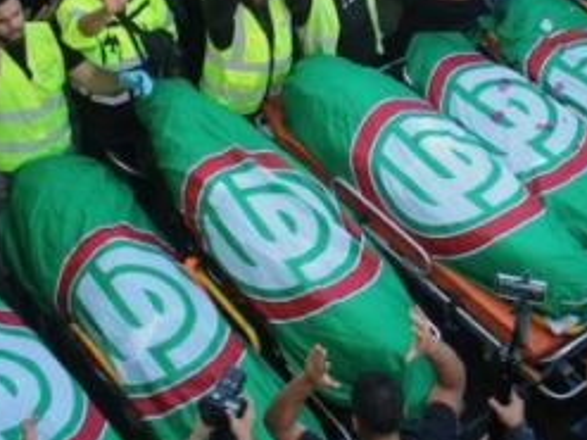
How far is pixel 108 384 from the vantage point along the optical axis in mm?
6369

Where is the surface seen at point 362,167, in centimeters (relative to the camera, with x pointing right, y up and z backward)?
(28, 21, -684)

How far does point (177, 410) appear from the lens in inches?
239

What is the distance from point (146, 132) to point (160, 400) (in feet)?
4.31

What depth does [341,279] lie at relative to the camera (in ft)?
20.9

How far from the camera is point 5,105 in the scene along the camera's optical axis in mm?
6688

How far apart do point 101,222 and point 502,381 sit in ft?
5.53

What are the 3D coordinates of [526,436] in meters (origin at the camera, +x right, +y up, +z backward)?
(0.74, -0.69, -5.42)

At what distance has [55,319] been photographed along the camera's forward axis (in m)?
6.54

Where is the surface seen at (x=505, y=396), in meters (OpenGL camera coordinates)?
(0.84, -0.70, -6.71)

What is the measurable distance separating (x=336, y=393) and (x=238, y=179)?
92 centimetres

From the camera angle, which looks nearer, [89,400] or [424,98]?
[89,400]

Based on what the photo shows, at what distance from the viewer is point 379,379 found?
17.2ft

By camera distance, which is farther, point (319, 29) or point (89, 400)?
point (319, 29)

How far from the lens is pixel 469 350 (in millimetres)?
6981

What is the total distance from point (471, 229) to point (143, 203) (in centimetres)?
136

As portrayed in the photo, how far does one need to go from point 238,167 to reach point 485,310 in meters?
1.11

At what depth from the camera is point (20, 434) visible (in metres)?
5.86

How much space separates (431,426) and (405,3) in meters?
2.79

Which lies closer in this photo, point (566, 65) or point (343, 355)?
point (343, 355)

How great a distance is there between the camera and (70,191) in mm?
6585
